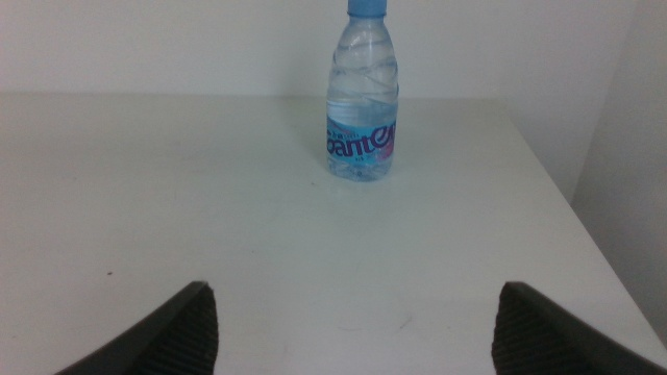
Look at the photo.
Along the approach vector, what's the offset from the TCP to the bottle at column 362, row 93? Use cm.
31.2 centimeters
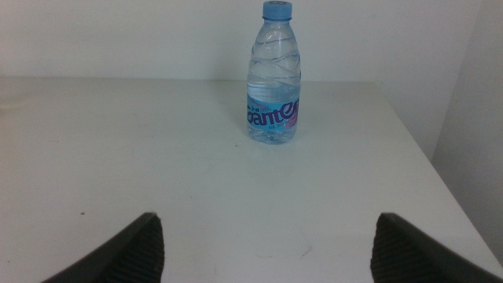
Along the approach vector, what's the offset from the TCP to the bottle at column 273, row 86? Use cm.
31.1 centimeters
